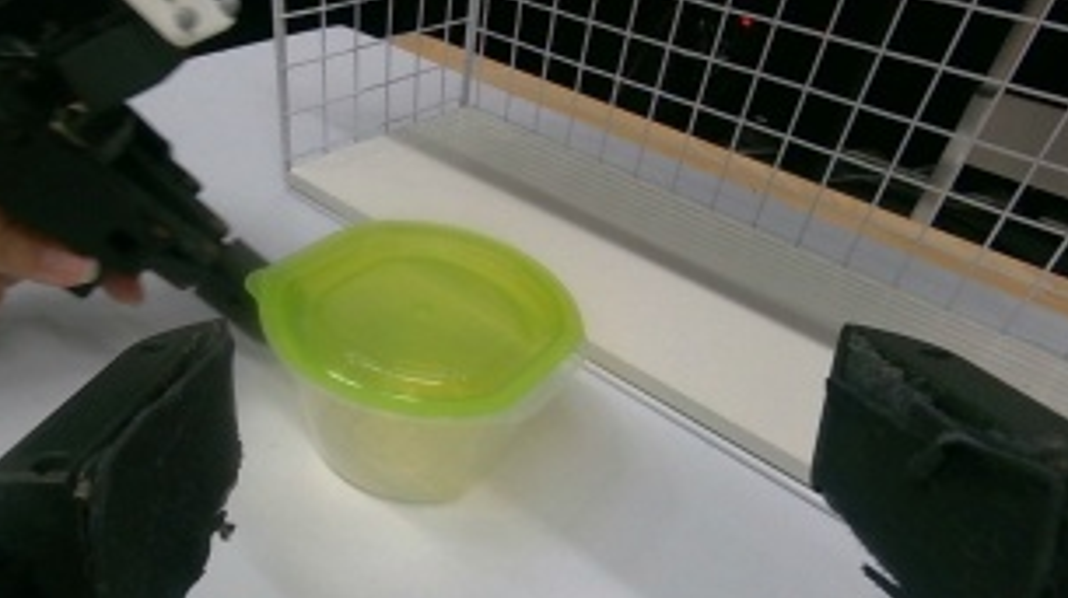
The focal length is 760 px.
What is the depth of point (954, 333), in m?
0.357
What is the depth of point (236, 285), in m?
0.285
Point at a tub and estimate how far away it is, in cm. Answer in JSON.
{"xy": [418, 333], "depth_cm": 26.6}
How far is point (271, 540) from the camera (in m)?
0.253
